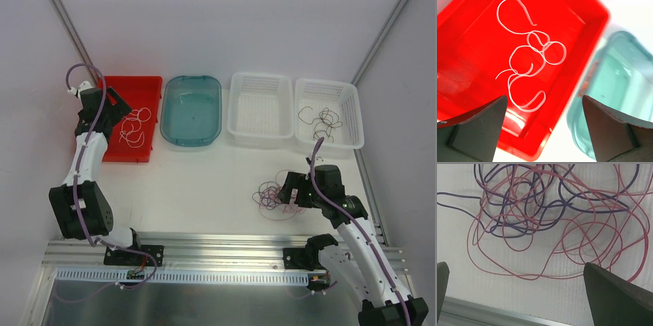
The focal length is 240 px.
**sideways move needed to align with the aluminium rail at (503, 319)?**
17 millimeters to the left

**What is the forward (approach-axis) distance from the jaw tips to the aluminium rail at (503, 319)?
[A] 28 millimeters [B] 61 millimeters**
[A] 28 millimeters

